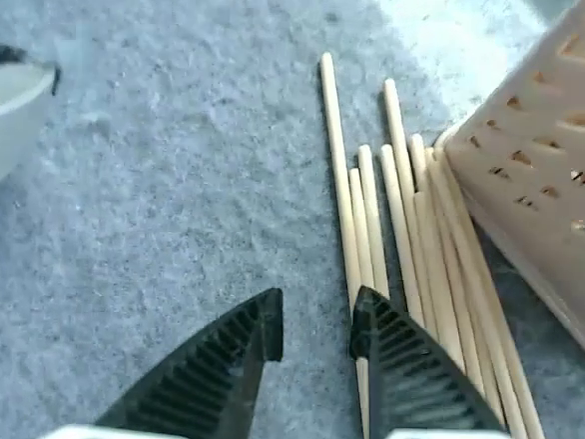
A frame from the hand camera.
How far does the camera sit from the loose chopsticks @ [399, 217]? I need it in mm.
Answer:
about 192 millimetres
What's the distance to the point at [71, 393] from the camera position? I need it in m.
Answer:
about 0.171 metres
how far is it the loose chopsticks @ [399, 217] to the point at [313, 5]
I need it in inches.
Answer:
about 4.7 inches
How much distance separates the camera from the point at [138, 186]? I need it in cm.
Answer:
about 19.5 centimetres
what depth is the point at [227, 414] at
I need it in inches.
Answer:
about 3.3 inches
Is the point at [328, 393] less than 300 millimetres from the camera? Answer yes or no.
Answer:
yes
